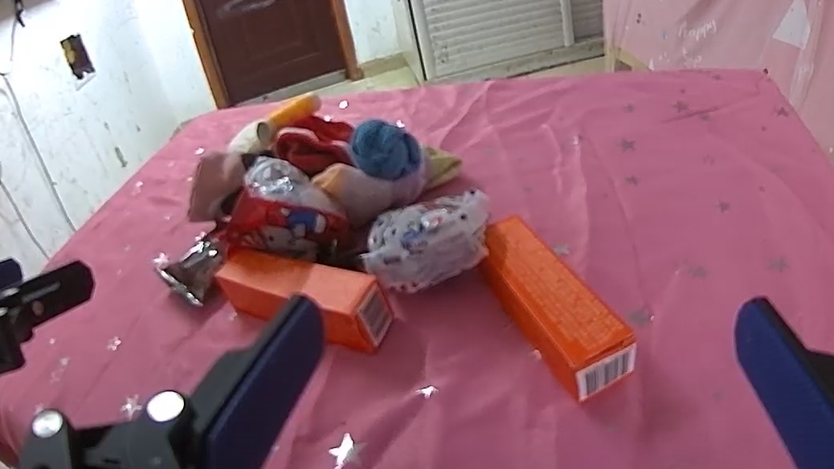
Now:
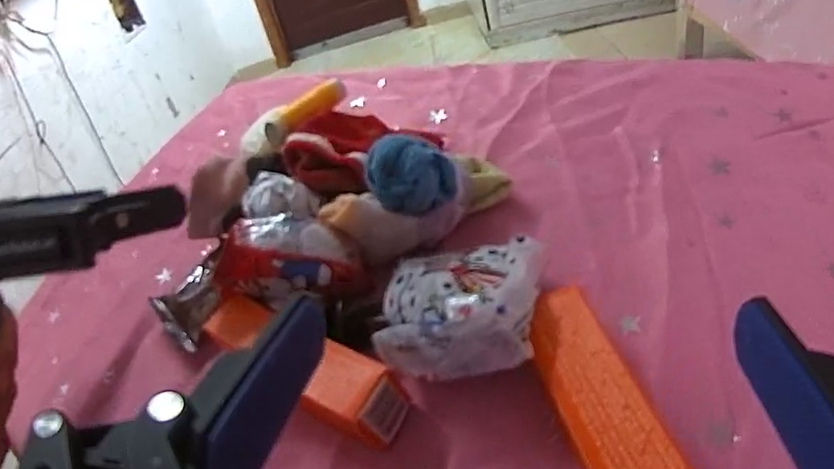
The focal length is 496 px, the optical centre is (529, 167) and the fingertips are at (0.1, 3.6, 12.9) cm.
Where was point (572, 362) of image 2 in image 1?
[517, 259]
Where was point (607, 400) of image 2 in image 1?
[545, 278]
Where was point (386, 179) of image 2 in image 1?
[368, 150]
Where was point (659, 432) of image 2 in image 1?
[585, 292]
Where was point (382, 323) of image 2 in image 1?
[369, 252]
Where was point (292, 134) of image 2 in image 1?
[282, 129]
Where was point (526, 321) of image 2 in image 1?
[481, 232]
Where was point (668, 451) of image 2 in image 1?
[594, 303]
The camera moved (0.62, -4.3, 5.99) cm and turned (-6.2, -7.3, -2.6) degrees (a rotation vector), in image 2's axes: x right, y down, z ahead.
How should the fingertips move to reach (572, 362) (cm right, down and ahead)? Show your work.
Match in image 1: (517, 259)
Lens distortion: small
Without the rotation = (517, 259) rotated by (6.2, 7.3, 2.6) degrees = (577, 205)
Parallax in y = 205 − 362 = -157 px
Pixels from centre = 205 − 167 = 38 px
Depth = (focal length × move down − pixels from centre × move ahead) / parallax = (496 × (-4.3) − 38 × 5.99) / (-157) = (-2132.8 − 227.62) / (-157) = -2360.42 / (-157) = 15.0 cm
Right of the camera ≈ 1.4 cm
Down from the camera ≈ 6.2 cm
From the fingertips = (right, down, depth) − fingertips = (1.4, 6.2, 15.0) − (0.1, 3.6, 12.9) = (1.3, 2.6, 2.1) cm
If I closed now, would that point be between the fingertips? no
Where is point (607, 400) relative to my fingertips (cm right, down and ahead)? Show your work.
Match in image 1: (545, 278)
Lens distortion: too large to triangulate
Depth ≈ 12.9 cm
Right of the camera ≈ 2.2 cm
Down from the camera ≈ 6.6 cm
From the fingertips = (right, down, depth) − fingertips = (2.2, 6.6, 12.9) − (0.1, 3.6, 12.9) = (2.1, 3.0, 0.0) cm
If I closed now, would that point be between the fingertips? no
